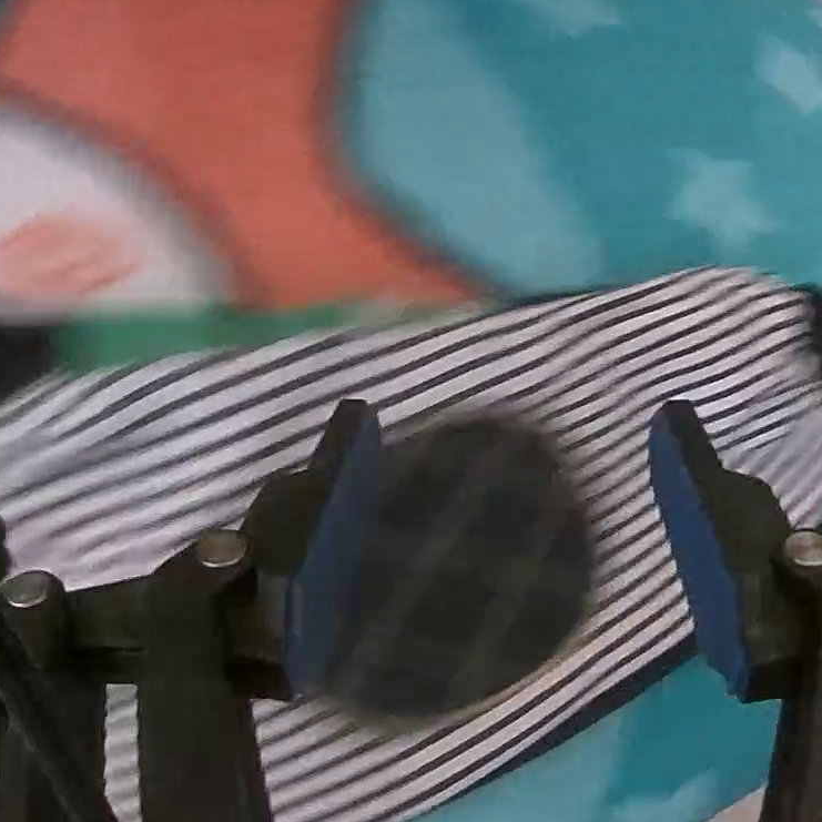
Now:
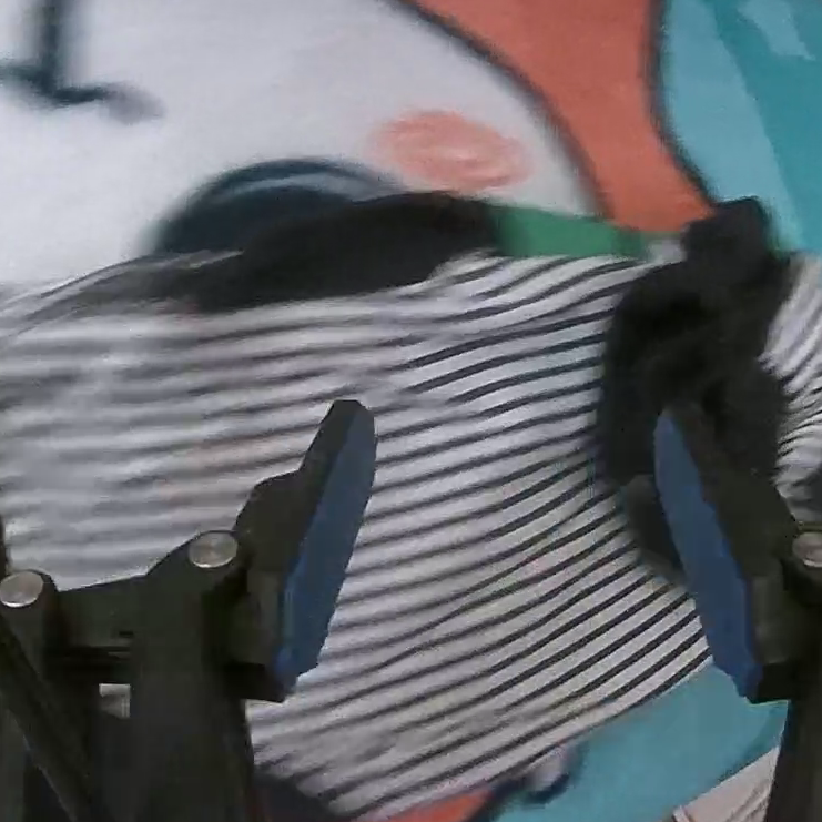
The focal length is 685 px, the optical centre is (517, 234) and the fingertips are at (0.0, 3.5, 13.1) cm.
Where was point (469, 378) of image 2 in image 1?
[77, 506]
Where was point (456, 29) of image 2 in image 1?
[70, 116]
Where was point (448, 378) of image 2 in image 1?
[47, 510]
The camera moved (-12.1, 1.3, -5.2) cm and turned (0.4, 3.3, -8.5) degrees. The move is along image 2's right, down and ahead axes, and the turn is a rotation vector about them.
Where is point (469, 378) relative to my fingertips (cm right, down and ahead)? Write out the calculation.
Match in image 1: (77, 506)
Lens distortion: too large to triangulate
Depth ≈ 17.3 cm
Right of the camera = (x - centre x) * depth / focal length = (469 - 517) * 17.3 / 685 = -1.2 cm
Down from the camera = (y - centre y) * depth / focal length = (378 - 234) * 17.3 / 685 = 3.6 cm
From the fingertips = (right, down, depth) - fingertips = (-1.2, 3.6, 17.3) - (0.0, 3.5, 13.1) = (-1.2, 0.1, 4.2) cm
Would the fingertips close on that exact spot? no
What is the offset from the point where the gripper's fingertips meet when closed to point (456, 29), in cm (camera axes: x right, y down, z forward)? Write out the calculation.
Match in image 1: (70, 116)
Lens distortion: too large to triangulate
Depth ≈ 21.9 cm
Right of the camera ≈ -2.0 cm
Down from the camera ≈ -6.8 cm
From the fingertips = (right, down, depth) - fingertips = (-2.0, -6.8, 21.9) - (0.0, 3.5, 13.1) = (-2.0, -10.3, 8.8) cm
Would the fingertips close on that exact spot? no
